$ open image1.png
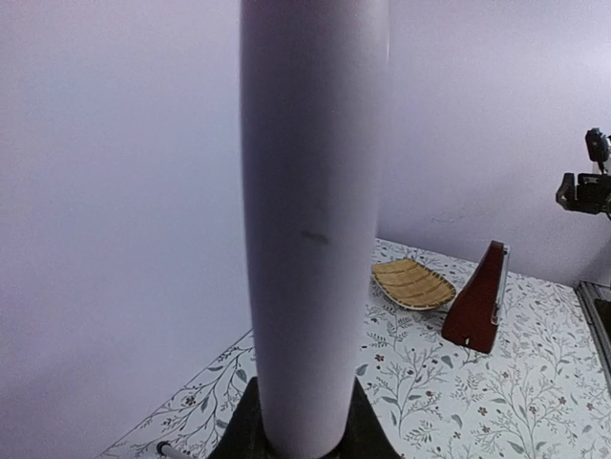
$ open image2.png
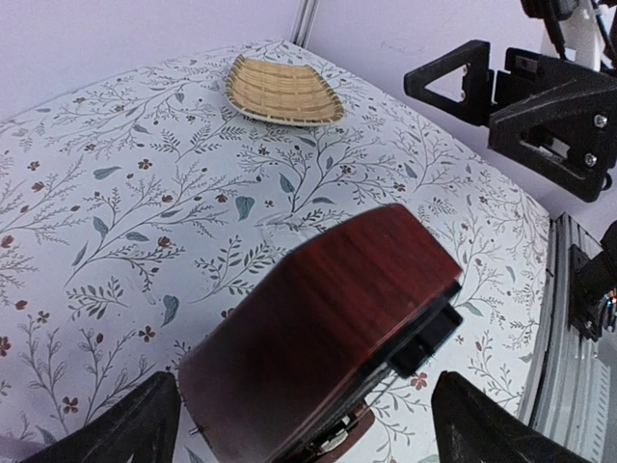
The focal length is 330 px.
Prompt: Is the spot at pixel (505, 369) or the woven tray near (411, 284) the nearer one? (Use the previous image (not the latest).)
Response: spot at pixel (505, 369)

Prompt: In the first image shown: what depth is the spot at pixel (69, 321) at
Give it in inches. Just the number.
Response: 10.3

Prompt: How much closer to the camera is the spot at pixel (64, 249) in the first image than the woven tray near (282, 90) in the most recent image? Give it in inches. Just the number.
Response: 9.4

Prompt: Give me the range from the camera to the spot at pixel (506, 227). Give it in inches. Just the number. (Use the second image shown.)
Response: 17.2

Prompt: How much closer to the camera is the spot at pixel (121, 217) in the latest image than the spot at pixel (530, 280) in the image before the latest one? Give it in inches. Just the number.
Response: 18.6

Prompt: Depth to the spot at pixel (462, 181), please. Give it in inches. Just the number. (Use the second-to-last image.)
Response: 34.1

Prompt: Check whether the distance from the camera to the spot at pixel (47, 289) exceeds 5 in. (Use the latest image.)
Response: Yes.

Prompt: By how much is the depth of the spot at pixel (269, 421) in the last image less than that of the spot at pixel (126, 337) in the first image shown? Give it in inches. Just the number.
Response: 10.1

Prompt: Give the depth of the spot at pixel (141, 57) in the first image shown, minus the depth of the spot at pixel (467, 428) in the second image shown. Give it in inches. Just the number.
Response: 8.1

